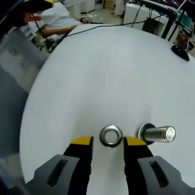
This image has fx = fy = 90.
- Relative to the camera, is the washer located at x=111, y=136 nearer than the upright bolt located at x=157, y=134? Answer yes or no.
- No.
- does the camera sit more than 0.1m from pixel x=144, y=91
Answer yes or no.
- Yes.
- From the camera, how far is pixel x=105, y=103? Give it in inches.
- Somewhere near 5.6in.
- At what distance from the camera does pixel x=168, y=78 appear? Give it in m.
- 0.154m from the camera.
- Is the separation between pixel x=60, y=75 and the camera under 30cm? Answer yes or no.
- Yes.
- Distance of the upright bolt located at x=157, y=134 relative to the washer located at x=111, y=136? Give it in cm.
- Roughly 6.9cm.
